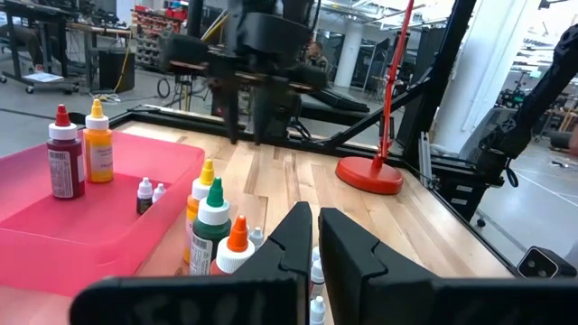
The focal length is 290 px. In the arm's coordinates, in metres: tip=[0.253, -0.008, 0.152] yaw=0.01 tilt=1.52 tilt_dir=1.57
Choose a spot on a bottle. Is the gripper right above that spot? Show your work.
Bottle: pixel (63, 143)
Where the gripper would land: below the image
Offset right in the image ≈ -0.281 m
Offset up in the image ≈ 0.254 m
Image right, in the arm's axes = (cos(yaw), sin(yaw)) = (cos(0.01), sin(0.01)) = (1.000, 0.010)
Image up, in the arm's axes = (-sin(yaw), cos(yaw)) = (-0.010, 1.000)
Move = offset right × image right + offset up × image up = -0.281 × (1.000, 0.010) + 0.254 × (-0.010, 1.000) = (-0.284, 0.251) m
New position = tip + move = (0.253, -0.008) + (-0.284, 0.251) = (-0.031, 0.243) m
Length of the move = √((-0.284)² + 0.251²) = 0.379 m
Lined up (within 0.02 m)? 0.379 ≥ 0.02, so no
